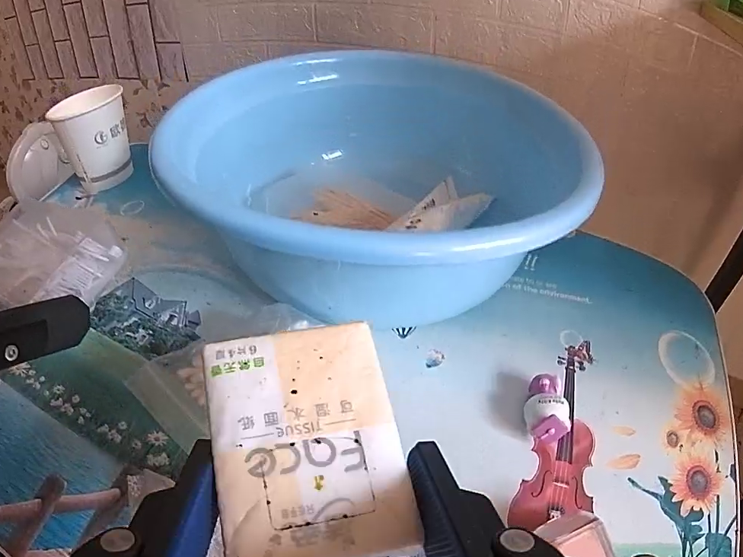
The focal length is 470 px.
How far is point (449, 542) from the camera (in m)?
0.08
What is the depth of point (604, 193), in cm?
63.6
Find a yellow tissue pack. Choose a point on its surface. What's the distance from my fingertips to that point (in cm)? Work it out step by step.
Where the fingertips would meet: pixel (318, 457), depth ≈ 12.9 cm
Yellow tissue pack: pixel (307, 447), depth ≈ 10.4 cm
Ahead = object depth − fingertip depth = 10.4 − 12.9 = -2.5 cm
Right of the fingertips ≈ -0.3 cm
Down from the fingertips ≈ -1.0 cm
Distance = √(ahead² + right² + down²) = √((-2.5)² + (-0.3)² + (-1.0)²) = 2.7 cm
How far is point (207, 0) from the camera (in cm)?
68.2
